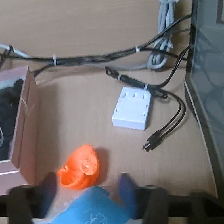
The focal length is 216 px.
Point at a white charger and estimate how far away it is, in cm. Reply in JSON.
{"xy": [132, 107], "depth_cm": 30.1}
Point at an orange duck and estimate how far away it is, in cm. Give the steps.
Pixel: (80, 166)
Edge pixels: (67, 188), (96, 153)
Span in pixels = √((96 − 67)² + (188 − 153)²) = 45 px
Actual span ≈ 5.2 cm
Depth = focal length × actual span ÷ span in pixels = 216 × 5.2 ÷ 45 = 25.0 cm
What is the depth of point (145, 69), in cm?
38.3
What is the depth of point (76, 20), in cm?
34.5
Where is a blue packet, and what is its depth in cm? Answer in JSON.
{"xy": [93, 217], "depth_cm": 17.4}
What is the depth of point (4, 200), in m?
0.08
